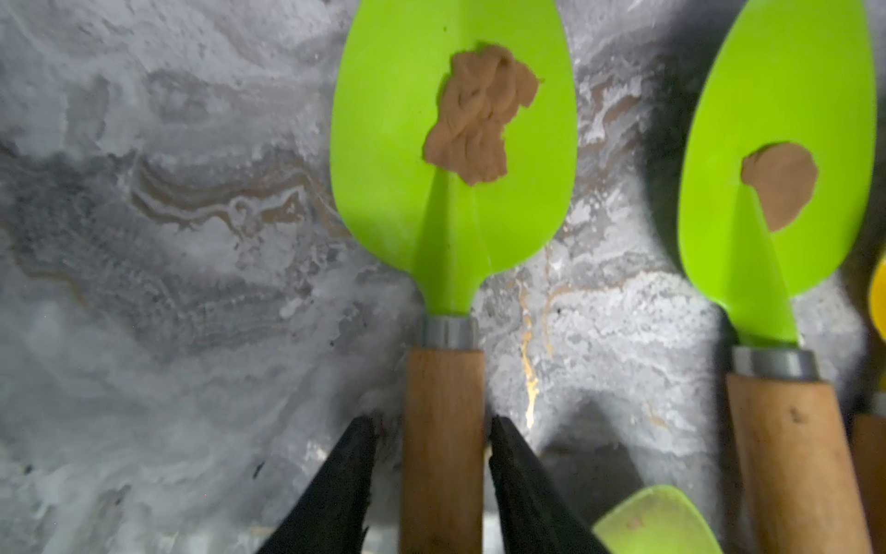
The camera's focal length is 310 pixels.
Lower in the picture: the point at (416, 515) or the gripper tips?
The point at (416, 515)
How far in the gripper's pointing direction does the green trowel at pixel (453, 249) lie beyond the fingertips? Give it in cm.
1.8cm
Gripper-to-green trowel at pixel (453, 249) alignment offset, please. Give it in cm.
Right: 0.5cm and up: 5.1cm
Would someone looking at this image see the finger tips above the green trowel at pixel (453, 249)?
No
